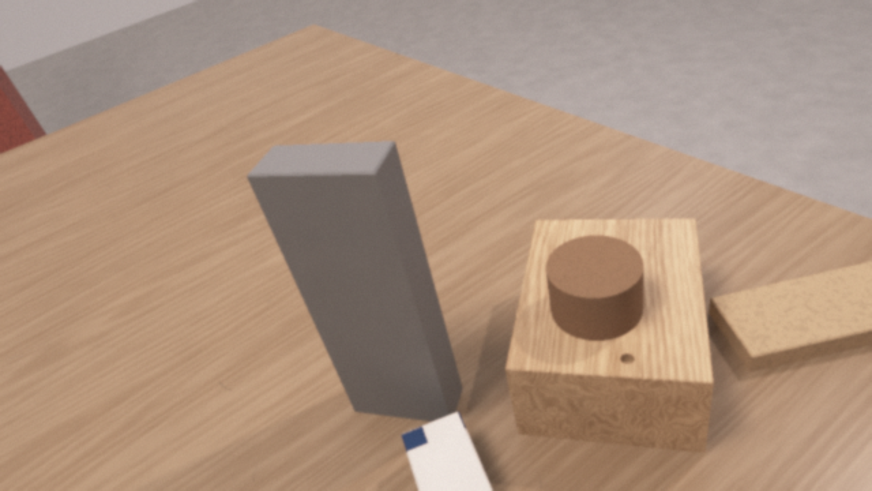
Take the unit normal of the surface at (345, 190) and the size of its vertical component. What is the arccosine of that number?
90°
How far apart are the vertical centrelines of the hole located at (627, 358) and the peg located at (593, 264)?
3.3 cm
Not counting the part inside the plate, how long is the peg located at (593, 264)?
2.6 cm
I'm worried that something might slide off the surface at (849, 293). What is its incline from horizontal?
0°
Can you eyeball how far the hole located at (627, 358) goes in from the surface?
0.5 cm
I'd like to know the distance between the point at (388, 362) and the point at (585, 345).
9.1 cm
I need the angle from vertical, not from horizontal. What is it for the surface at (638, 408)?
0°
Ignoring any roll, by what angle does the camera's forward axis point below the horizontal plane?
37°
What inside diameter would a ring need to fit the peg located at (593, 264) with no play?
4.2 cm
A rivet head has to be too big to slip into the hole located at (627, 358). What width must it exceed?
0.6 cm
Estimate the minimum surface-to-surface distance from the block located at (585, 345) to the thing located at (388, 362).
3.3 cm
